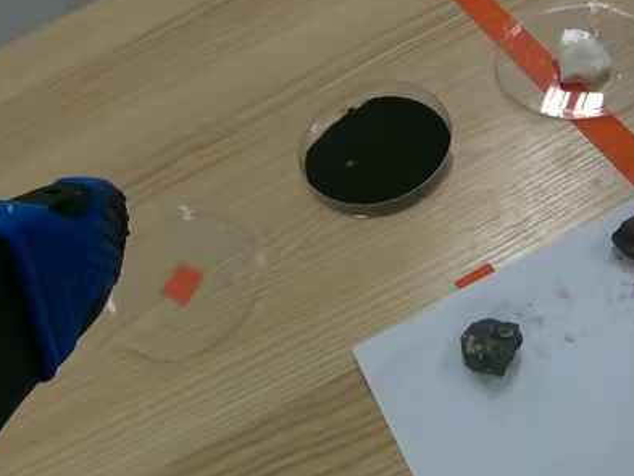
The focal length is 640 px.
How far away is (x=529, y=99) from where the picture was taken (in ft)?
1.164

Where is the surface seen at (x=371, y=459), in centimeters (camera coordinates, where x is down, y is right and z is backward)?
(9.6, 2.4, -28.0)

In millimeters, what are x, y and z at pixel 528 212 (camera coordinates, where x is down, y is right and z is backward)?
(-13, 107, -320)

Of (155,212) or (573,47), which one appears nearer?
(573,47)

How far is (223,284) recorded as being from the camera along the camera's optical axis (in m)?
0.348

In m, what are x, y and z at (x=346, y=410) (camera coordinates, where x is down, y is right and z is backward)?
(0.079, 0.013, -0.294)

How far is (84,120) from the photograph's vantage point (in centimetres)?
45.2

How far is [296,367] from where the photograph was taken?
0.312m

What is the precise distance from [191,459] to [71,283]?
0.228 metres

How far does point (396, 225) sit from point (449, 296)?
5.1 cm

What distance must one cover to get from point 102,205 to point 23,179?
37.3 cm

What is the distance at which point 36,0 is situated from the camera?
3.482ft

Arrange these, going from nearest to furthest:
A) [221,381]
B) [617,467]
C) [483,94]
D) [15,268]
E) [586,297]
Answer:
[15,268], [617,467], [586,297], [221,381], [483,94]

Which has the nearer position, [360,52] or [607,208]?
[607,208]

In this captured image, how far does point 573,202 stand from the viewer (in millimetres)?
315

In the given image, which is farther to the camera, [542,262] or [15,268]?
[542,262]

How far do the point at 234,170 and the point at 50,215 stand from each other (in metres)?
0.299

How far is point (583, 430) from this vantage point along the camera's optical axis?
26.2cm

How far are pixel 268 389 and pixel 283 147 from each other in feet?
0.491

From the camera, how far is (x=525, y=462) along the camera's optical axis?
0.262 m

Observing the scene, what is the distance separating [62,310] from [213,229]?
0.274m

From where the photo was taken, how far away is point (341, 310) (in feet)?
1.053

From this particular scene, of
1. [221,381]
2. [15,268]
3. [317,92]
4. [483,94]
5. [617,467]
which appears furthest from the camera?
[317,92]
